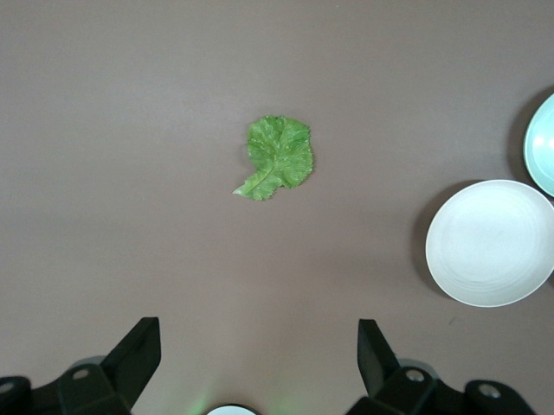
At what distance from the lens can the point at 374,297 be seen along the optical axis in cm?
62.5

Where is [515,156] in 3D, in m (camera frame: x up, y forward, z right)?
(0.094, 0.564, 0.400)

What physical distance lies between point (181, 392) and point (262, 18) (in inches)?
28.62

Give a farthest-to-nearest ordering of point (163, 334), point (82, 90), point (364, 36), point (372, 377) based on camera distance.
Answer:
point (163, 334) > point (82, 90) > point (364, 36) > point (372, 377)

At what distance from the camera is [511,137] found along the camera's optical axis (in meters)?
0.560

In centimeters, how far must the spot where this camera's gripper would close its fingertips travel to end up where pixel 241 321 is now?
51.3

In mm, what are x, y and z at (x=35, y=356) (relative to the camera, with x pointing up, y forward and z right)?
(-303, 692, -507)

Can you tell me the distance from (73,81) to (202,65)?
0.236 meters

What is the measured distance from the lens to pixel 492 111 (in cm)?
55.5

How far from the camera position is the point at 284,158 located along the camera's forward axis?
1.926ft

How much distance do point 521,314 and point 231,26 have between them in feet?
2.388

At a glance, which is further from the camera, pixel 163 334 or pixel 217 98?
pixel 163 334

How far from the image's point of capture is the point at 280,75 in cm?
56.8

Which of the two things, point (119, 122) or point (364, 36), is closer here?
point (364, 36)

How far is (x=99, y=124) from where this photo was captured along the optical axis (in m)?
0.601

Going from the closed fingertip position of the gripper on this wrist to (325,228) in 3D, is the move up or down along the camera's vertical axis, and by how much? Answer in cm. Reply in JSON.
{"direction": "up", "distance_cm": 3.1}

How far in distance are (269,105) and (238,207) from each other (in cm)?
18.8

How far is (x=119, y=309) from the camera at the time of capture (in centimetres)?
66.2

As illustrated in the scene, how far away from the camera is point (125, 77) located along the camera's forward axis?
1.915 feet

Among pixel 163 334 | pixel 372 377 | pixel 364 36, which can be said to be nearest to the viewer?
pixel 372 377

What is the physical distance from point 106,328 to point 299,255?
420 millimetres

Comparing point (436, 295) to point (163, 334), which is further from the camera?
point (163, 334)

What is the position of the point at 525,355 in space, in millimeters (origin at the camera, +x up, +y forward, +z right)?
(-272, 626, 461)

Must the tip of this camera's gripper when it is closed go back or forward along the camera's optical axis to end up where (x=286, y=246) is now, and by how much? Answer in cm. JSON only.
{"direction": "forward", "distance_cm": 45.5}

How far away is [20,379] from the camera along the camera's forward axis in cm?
10.2

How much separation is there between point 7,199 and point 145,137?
11.94 inches

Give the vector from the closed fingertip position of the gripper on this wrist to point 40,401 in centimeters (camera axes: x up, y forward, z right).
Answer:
(0.5, -6.5, -6.1)
